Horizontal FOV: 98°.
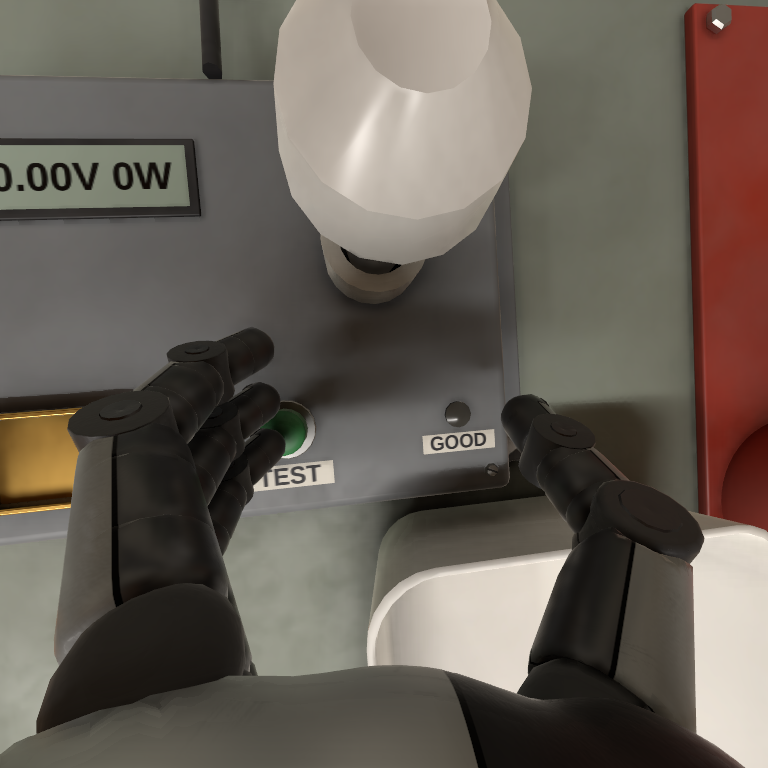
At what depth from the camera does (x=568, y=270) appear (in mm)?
224

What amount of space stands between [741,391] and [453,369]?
0.224 m

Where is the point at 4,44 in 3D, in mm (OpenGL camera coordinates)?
(-210, 188, -182)

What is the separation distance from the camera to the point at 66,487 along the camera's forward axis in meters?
0.155

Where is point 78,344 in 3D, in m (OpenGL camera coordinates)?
(-0.145, 0.019, -0.156)

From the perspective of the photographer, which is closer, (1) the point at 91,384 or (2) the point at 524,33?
(1) the point at 91,384

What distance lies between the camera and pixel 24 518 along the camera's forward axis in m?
0.156

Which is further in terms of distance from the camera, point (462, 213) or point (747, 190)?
point (747, 190)

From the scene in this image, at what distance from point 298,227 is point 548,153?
178 millimetres

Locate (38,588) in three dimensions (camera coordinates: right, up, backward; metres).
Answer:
(-0.205, -0.121, -0.195)

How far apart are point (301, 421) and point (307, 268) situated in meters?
0.077

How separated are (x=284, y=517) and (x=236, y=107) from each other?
0.737ft

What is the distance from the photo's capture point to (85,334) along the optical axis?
0.512 ft

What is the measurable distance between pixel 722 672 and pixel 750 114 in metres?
0.352

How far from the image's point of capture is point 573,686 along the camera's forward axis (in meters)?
0.050

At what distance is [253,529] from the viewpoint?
0.681 feet

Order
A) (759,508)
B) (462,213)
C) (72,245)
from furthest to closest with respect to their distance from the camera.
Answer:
(759,508) → (72,245) → (462,213)

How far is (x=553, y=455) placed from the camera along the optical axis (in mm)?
102

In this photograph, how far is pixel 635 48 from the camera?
0.733 feet

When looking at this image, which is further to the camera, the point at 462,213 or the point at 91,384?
the point at 91,384

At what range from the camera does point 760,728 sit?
0.167 metres

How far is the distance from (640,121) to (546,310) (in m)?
0.146

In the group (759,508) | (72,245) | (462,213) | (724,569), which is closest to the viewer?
(462,213)
